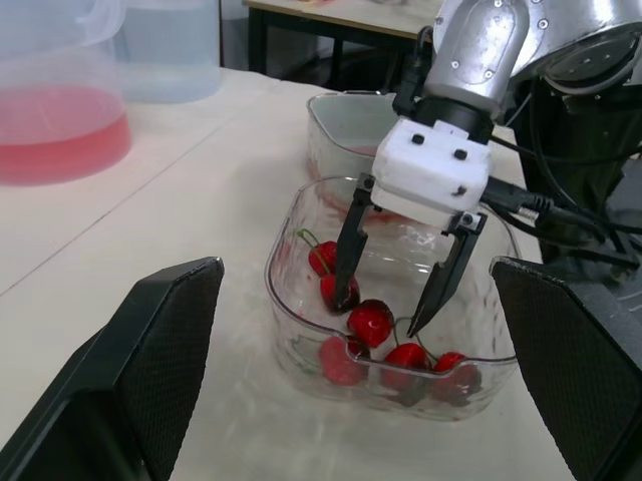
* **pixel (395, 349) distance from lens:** 24.6 centimeters
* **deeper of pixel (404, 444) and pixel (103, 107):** pixel (103, 107)
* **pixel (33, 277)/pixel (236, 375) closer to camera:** pixel (236, 375)
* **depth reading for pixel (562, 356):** 7.2 centimeters
